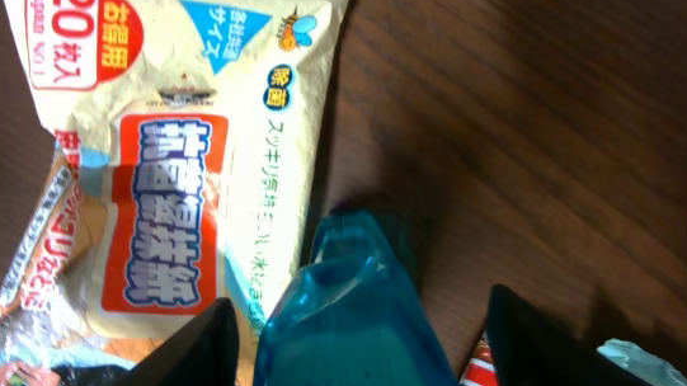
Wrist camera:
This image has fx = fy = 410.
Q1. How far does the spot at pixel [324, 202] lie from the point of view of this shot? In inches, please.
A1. Approx. 7.7 in.

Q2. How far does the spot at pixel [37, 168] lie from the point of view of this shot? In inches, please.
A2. Approx. 7.7 in.

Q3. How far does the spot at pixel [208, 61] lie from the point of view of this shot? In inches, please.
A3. Approx. 5.9 in.

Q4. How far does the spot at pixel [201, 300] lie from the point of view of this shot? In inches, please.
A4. Approx. 6.3 in.

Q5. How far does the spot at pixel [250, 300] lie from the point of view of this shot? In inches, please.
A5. Approx. 6.7 in.

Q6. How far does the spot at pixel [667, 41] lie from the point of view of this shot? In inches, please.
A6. Approx. 7.5 in.

